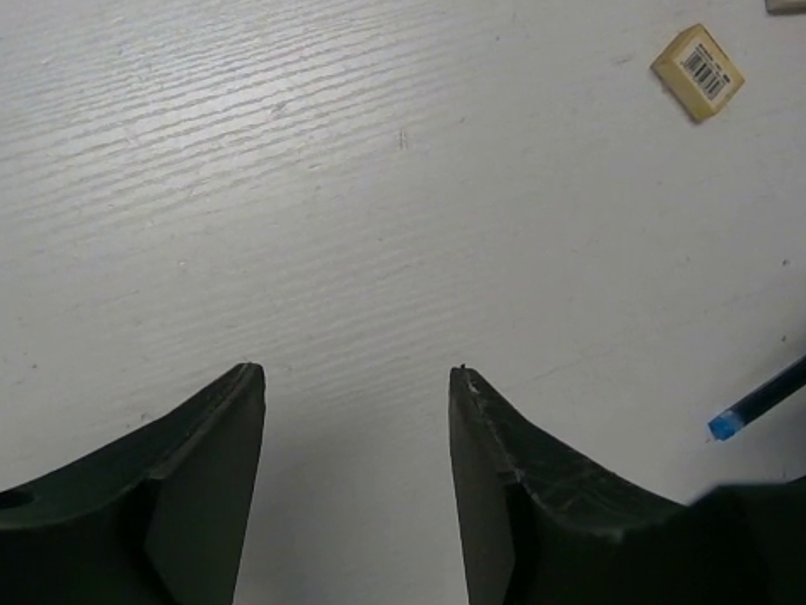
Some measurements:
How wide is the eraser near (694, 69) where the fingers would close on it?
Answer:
Around 3.5 cm, I'd say.
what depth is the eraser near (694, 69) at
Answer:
Depth: 27.4 cm.
